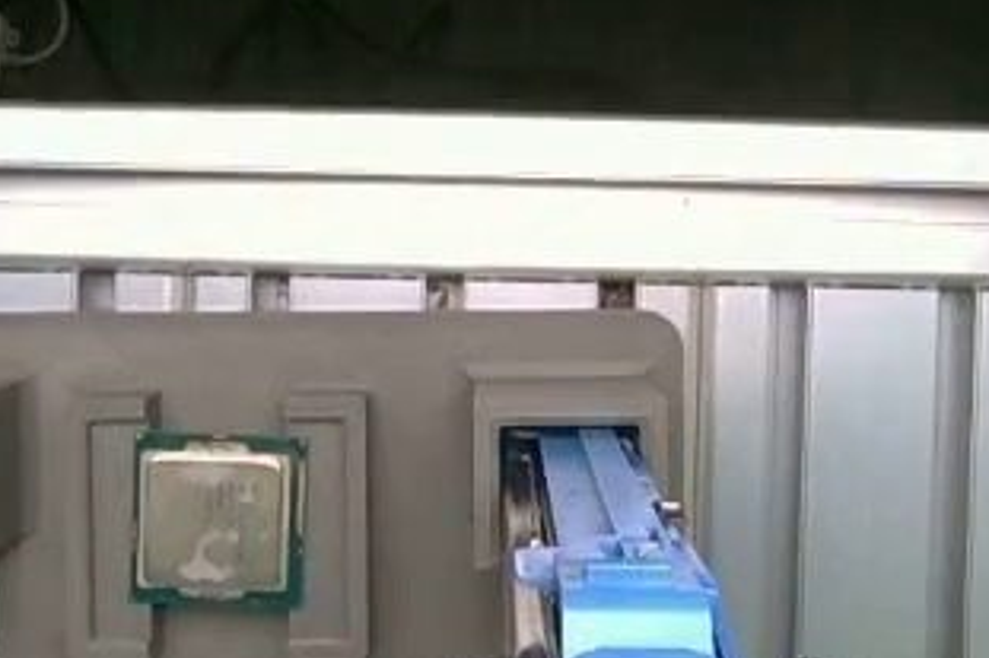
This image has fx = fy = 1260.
Question: Setting something down next to the processor chip at 217,519 but not between the grey fixture at 386,367 and the processor chip at 217,519, which side of the processor chip at 217,519 should it go, right or left?
Answer: Left.

Question: If a tool sweeps the grey fixture at 386,367 leftward in the camera image, does the grey fixture at 386,367 get closer to the processor chip at 217,519?
Answer: Yes.

